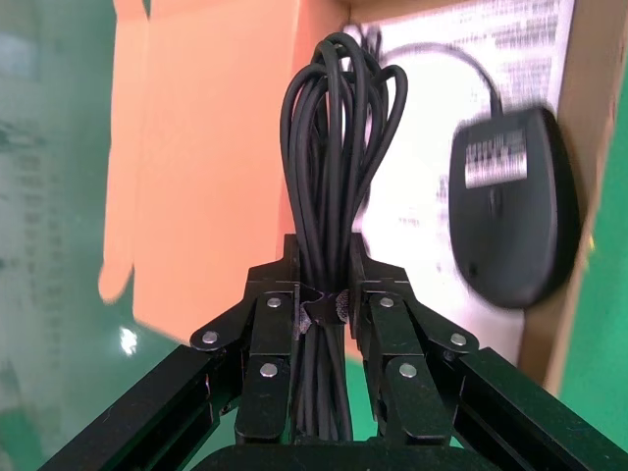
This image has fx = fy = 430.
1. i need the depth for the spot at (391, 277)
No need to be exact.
about 6 in
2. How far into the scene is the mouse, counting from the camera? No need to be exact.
about 9 in
